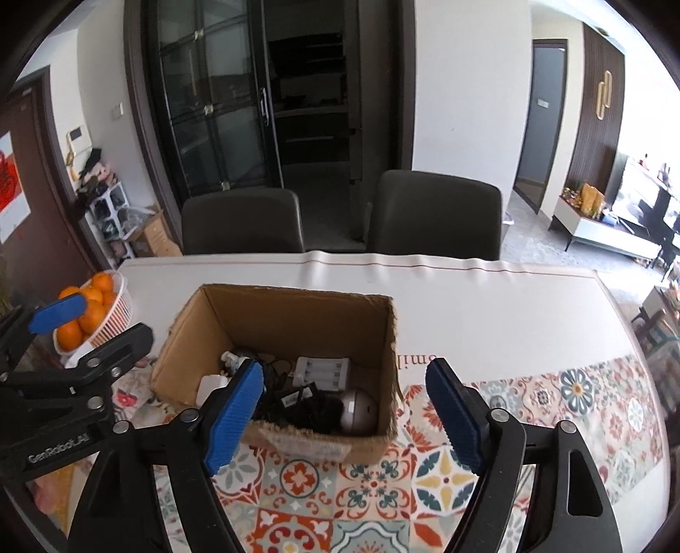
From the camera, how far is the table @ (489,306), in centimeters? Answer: It's about 44.9 centimeters away.
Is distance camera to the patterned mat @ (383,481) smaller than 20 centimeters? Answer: No
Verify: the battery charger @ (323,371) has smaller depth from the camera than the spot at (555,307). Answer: Yes
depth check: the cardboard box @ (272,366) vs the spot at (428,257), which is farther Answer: Looks like the spot at (428,257).
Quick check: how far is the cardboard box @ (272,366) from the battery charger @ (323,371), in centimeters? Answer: Roughly 7.4 centimeters in a straight line.
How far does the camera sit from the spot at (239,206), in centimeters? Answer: 59.3 centimeters.
